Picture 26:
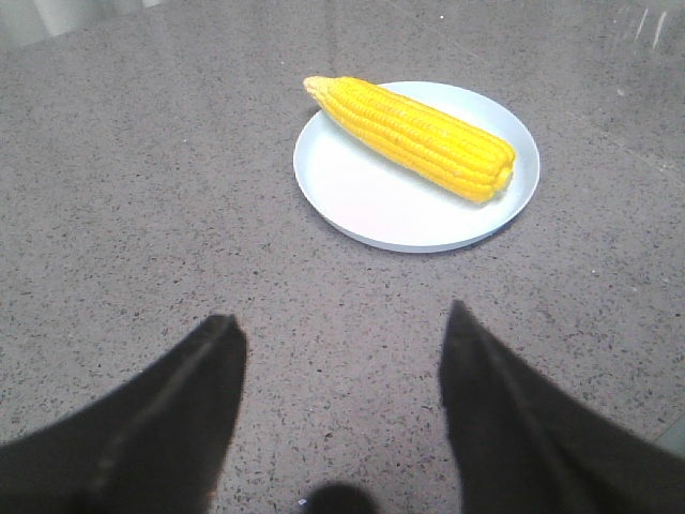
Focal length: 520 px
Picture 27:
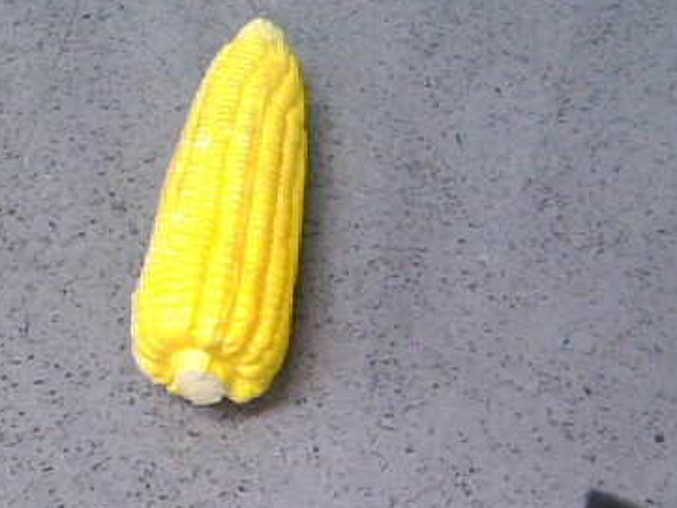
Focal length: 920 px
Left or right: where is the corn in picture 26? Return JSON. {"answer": "right"}
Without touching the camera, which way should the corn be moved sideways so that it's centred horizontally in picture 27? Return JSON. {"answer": "right"}
